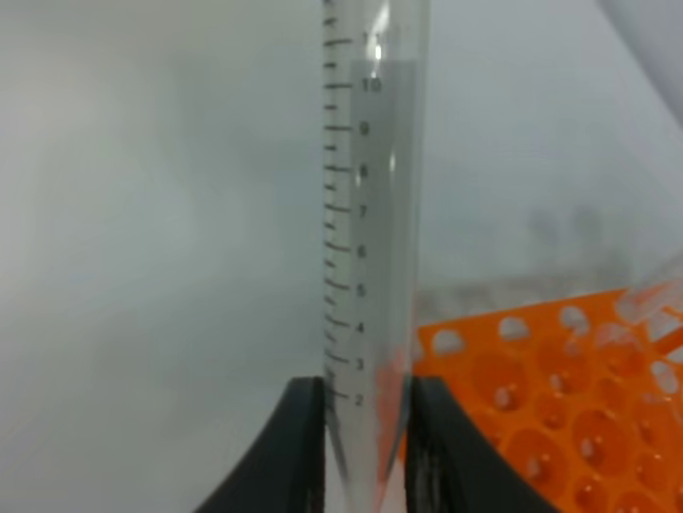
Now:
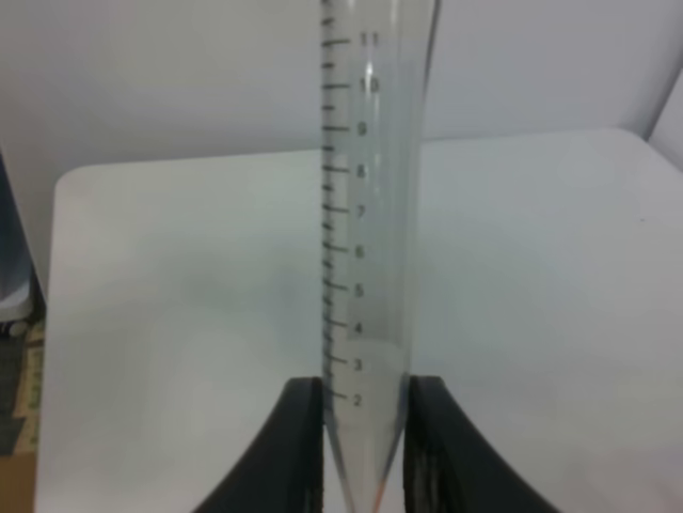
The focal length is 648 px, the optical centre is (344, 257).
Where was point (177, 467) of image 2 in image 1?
out of view
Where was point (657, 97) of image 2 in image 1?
out of view
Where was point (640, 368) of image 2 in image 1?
[461, 124]
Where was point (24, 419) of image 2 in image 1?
out of view
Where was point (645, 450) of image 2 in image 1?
[448, 200]
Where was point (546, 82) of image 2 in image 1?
out of view
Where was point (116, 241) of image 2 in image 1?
out of view
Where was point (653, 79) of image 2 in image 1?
out of view
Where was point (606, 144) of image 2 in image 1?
out of view
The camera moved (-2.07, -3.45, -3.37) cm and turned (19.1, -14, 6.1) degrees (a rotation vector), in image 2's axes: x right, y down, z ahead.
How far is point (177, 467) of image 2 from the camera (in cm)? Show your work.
Same point in image 1: out of view, so can't triangulate
Depth ≈ 34.9 cm
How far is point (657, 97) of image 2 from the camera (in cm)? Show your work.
Same point in image 1: out of view, so can't triangulate
Depth ≈ 68.3 cm
